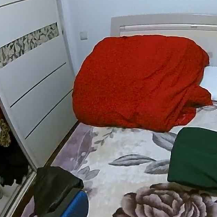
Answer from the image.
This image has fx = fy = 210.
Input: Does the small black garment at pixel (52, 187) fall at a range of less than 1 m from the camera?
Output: yes
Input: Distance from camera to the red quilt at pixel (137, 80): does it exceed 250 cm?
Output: no
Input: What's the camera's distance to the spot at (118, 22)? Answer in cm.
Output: 164.1 cm
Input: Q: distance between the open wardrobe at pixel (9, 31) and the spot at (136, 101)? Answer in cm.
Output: 103.2 cm
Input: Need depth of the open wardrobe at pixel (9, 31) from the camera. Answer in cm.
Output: 133.1 cm
